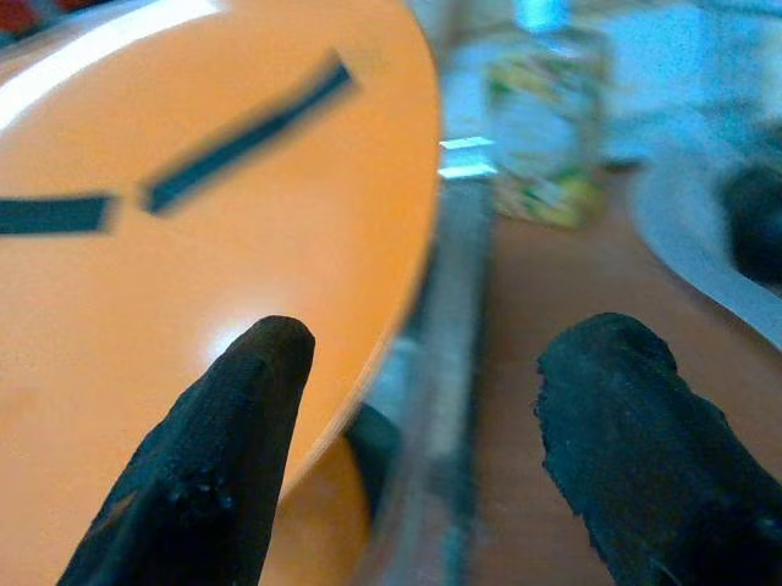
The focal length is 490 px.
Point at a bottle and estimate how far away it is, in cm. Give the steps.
Location: (546, 79)
Opposite edges: (489, 111), (601, 114)
Apparent span = sqrt((601 - 489)^2 + (114 - 111)^2) = 112 px
True span: about 7.1 cm
Depth = focal length * true span / apparent span = 490 * 7.1 / 112 = 31.1 cm
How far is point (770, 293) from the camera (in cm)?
21.8
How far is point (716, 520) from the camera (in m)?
0.056
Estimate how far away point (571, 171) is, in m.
0.318
